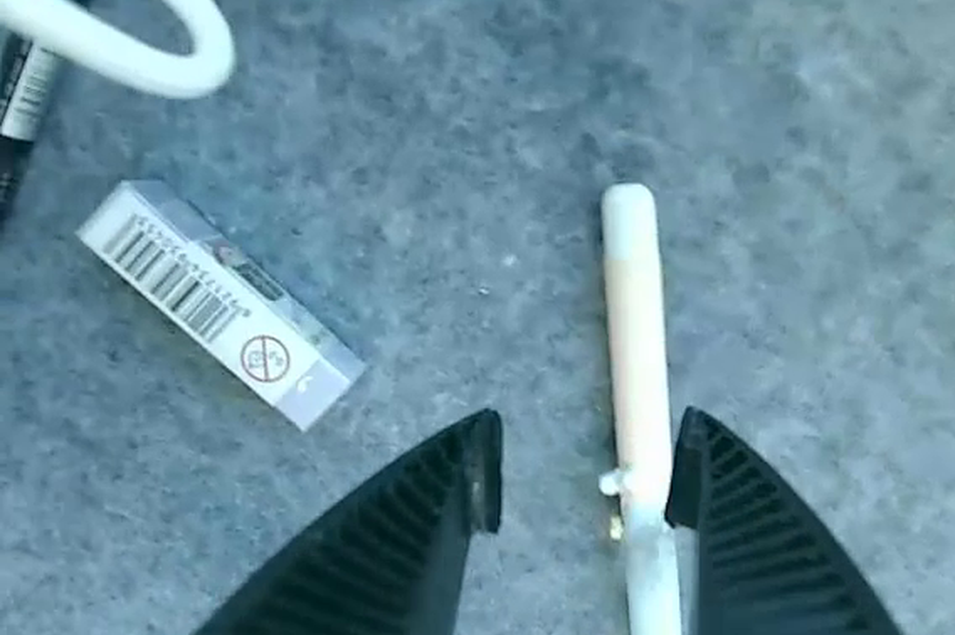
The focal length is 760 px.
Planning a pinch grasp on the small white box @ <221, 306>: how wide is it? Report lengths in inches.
0.8 inches
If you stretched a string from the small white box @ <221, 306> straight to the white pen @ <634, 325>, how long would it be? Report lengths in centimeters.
8.5 centimeters
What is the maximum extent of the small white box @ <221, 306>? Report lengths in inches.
2.3 inches
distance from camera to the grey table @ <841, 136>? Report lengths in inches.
6.5 inches
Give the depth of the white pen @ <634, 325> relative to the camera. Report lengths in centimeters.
16.6 centimeters
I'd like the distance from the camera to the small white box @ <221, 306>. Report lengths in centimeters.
14.9 centimeters
